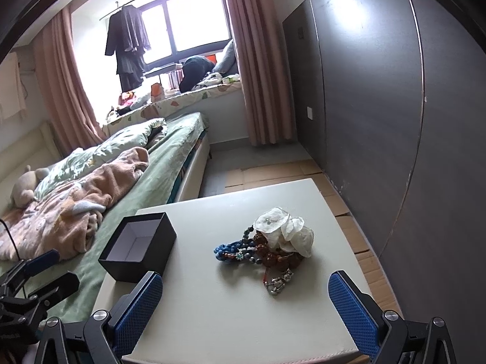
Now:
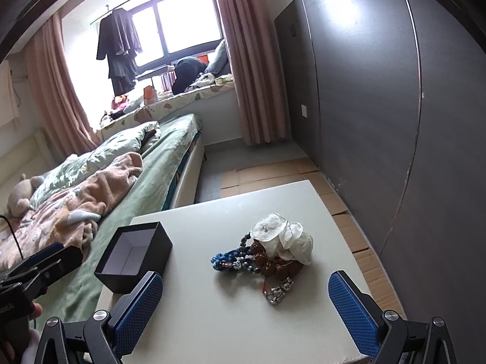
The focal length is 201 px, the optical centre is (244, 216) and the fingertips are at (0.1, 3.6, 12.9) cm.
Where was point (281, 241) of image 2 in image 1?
[283, 233]
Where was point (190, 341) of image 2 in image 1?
[191, 329]
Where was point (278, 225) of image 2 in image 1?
[280, 218]
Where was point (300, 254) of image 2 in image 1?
[300, 247]
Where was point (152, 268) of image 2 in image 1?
[155, 261]
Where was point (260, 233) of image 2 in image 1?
[262, 225]
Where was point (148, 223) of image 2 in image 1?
[154, 214]
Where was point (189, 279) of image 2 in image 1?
[192, 268]
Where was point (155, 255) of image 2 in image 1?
[159, 245]
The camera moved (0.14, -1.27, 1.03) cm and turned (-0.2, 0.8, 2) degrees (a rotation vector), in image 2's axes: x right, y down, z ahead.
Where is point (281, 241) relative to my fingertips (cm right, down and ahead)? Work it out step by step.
In image 1: (283, 233)
Lens distortion: small
Without the rotation = (283, 233) rotated by (0.2, -0.8, -2) degrees = (281, 231)
Shift in y = 231 - 241 = -10 px
Pixels from centre = 231 - 216 = 15 px
Depth = (focal length * move down - pixels from centre * move ahead) / shift = (201 * (-1.27) - 15 * 1.03) / (-10) = (-255.27 - 15.45) / (-10) = -270.72 / (-10) = 27.1 cm
Right of the camera: about 5.1 cm
Down from the camera: about 3.5 cm
Offset = (right, down, depth) - fingertips = (5.1, 3.5, 27.1) - (0.1, 3.6, 12.9) = (5.0, -0.1, 14.2) cm
Between the fingers? no
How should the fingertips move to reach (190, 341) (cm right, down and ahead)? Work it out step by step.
In image 1: (191, 329)
Lens distortion: too large to triangulate
Depth by eye: about 21.5 cm
Right of the camera: about -7.0 cm
Down from the camera: about 16.1 cm
Offset = (right, down, depth) - fingertips = (-7.0, 16.1, 21.5) - (0.1, 3.6, 12.9) = (-7.1, 12.5, 8.6) cm
Between the fingers? no
